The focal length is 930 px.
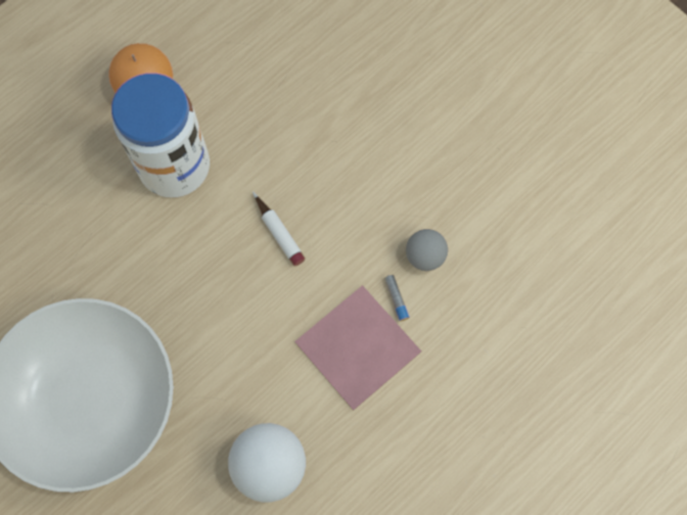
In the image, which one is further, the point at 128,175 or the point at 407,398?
the point at 128,175

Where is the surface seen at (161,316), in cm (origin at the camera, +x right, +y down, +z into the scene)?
(-17.2, 5.5, 87.6)

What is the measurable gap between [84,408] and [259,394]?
159 mm

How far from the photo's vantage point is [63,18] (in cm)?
97.1

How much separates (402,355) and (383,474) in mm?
109

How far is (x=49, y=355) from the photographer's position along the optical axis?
85.5 cm

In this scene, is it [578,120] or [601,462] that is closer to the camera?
[601,462]

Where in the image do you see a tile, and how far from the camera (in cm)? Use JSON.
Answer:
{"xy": [358, 346], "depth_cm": 86.5}

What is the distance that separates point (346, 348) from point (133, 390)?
7.83 inches

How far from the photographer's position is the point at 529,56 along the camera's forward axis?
0.96 metres

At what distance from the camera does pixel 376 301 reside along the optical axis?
878mm

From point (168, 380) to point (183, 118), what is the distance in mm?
230

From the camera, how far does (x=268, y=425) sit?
799 mm

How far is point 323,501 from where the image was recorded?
82.7 centimetres

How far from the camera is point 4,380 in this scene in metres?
0.83

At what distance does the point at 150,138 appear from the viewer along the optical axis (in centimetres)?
78.7

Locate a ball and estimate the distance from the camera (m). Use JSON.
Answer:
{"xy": [267, 462], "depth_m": 0.771}

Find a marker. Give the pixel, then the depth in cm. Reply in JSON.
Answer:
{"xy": [280, 233], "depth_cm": 88.7}

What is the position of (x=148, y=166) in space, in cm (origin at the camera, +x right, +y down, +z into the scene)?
(-17.5, -8.2, 83.3)
